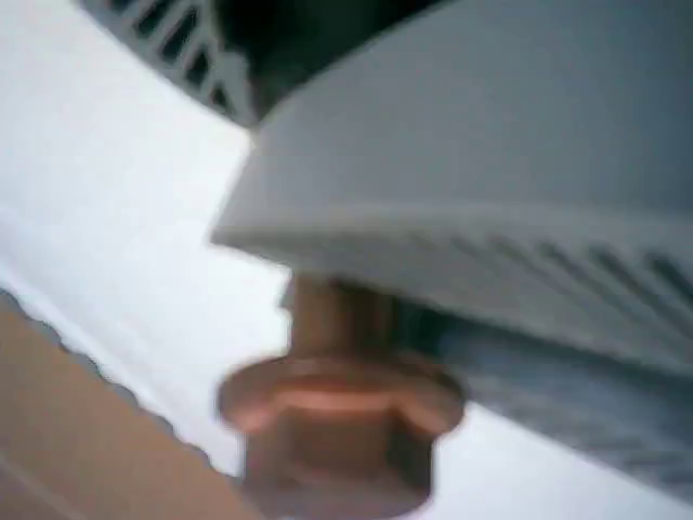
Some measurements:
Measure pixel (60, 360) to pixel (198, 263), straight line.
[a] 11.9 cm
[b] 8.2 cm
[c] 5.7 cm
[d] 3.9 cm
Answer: [b] 8.2 cm
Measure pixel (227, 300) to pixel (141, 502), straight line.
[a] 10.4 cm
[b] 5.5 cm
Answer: [a] 10.4 cm
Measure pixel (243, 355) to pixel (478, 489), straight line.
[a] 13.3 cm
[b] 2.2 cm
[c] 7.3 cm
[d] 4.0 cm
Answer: [a] 13.3 cm
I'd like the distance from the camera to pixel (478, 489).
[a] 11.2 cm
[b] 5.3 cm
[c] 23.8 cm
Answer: [c] 23.8 cm
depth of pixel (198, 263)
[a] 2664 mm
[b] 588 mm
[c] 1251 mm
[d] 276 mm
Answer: [d] 276 mm
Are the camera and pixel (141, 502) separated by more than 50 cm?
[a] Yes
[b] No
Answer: [b] No
